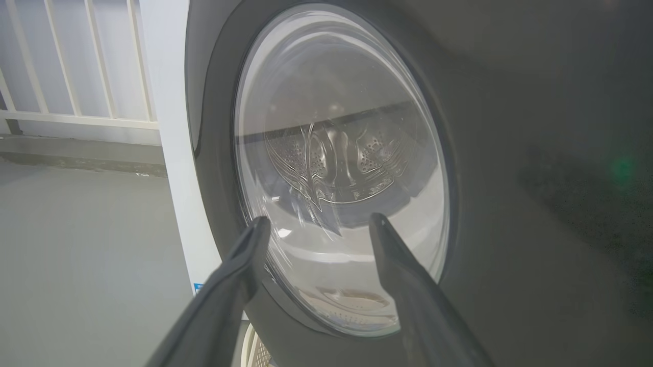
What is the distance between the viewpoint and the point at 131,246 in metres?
0.77

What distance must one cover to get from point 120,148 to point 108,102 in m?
0.24

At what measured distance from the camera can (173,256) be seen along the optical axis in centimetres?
75.4

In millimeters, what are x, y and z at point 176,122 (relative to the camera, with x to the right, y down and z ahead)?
(-225, -84, 375)

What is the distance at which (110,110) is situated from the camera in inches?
43.89

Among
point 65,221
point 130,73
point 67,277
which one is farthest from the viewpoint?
point 130,73

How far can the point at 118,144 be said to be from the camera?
125.8 centimetres

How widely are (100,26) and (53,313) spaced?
1.04 m

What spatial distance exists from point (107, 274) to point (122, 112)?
2.657 feet

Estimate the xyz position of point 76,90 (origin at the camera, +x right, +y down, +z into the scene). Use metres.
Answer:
(-1.099, -0.383, 1.055)

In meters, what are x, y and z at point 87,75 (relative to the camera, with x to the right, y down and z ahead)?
(-1.021, -0.440, 1.027)

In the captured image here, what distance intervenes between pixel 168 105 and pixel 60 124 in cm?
133.9

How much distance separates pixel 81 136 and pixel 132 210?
0.66m

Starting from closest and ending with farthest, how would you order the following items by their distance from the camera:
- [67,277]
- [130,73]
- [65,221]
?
[67,277] → [65,221] → [130,73]

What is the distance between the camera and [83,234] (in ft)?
2.55

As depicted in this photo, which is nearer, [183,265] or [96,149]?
[183,265]

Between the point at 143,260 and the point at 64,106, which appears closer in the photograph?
the point at 143,260

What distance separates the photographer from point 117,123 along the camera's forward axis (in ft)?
3.78

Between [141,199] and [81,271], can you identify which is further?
[141,199]

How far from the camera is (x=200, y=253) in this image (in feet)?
1.59

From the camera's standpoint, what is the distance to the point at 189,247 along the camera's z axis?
48.1 centimetres

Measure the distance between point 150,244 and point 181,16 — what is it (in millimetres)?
731

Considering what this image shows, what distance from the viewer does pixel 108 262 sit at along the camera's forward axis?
69.9 centimetres
